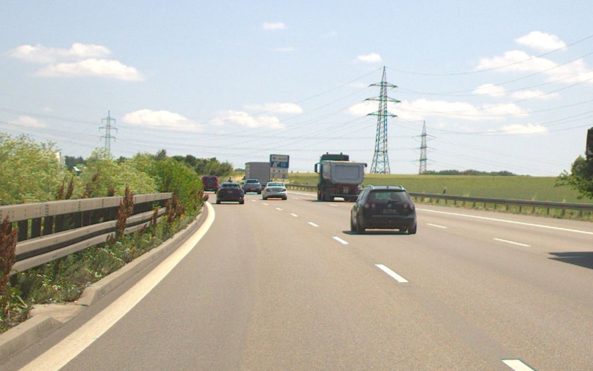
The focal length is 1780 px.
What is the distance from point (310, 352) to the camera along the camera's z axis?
16552mm

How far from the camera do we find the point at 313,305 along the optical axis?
22.6 meters

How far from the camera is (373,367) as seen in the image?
15318 mm

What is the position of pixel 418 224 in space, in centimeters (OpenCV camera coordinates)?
(354, 111, 5145)

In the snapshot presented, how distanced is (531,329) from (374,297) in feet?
17.5

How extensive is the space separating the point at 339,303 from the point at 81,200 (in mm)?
6412

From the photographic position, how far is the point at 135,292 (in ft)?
82.2

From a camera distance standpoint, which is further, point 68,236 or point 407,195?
point 407,195

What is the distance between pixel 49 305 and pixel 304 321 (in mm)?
3216

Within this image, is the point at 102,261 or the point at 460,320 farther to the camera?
the point at 102,261

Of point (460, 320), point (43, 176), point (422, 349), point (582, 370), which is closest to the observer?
point (582, 370)

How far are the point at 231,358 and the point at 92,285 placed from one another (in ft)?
26.0

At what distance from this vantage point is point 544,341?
712 inches

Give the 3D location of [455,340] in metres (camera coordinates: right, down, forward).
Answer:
(1.58, 1.54, 17.72)

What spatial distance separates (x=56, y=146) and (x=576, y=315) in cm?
1355

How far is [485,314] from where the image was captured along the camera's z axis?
2133cm

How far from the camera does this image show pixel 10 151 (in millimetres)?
30087

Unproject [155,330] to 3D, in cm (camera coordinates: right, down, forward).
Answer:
(-150, 152, 1882)

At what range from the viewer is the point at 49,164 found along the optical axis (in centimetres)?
3048

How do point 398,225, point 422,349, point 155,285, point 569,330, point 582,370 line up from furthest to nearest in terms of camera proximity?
point 398,225
point 155,285
point 569,330
point 422,349
point 582,370

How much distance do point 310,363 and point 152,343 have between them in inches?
91.8

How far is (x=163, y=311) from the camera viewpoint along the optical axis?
21.6m
